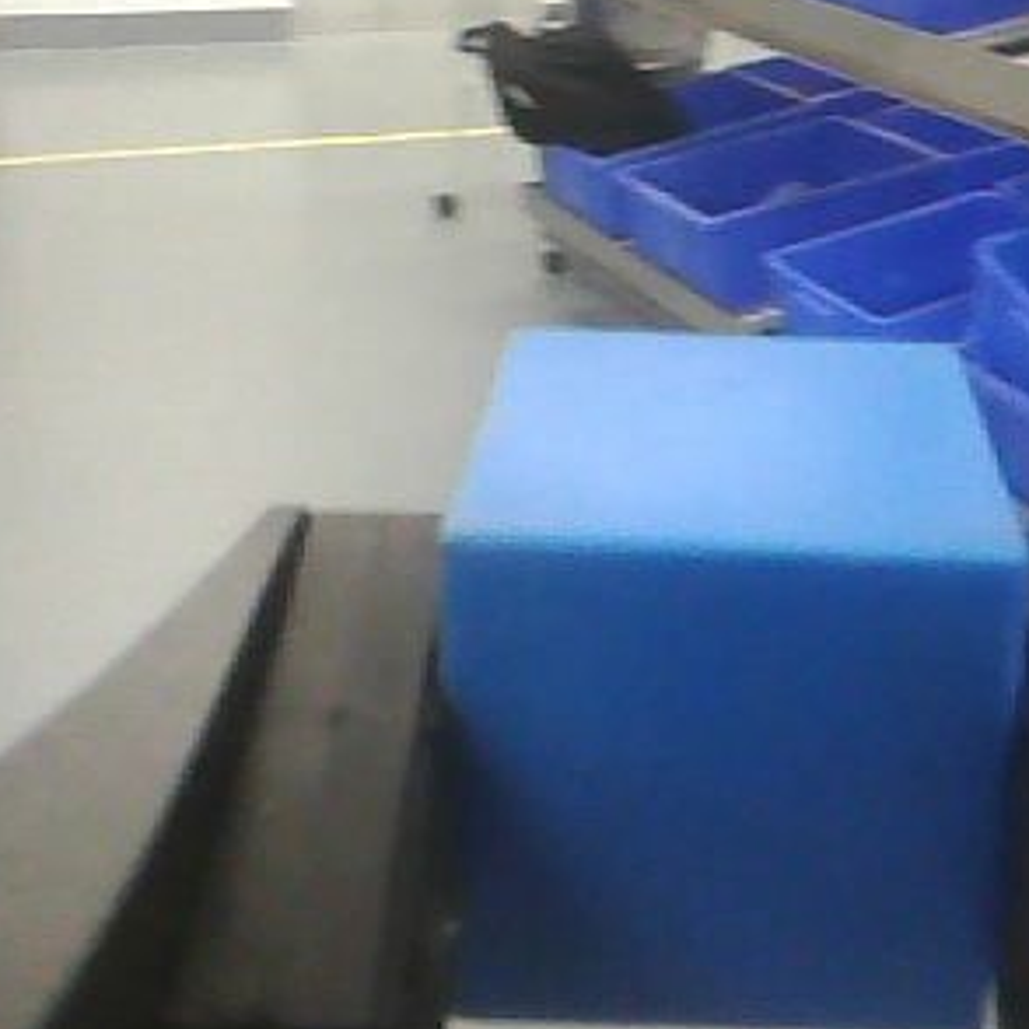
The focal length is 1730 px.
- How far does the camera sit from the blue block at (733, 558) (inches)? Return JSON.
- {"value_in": 3.6}
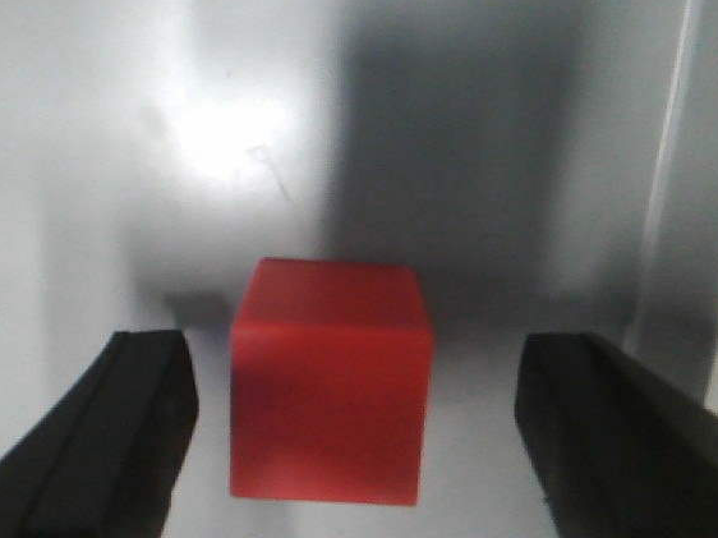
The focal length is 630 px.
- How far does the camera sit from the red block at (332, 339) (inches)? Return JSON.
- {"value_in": 4.1}
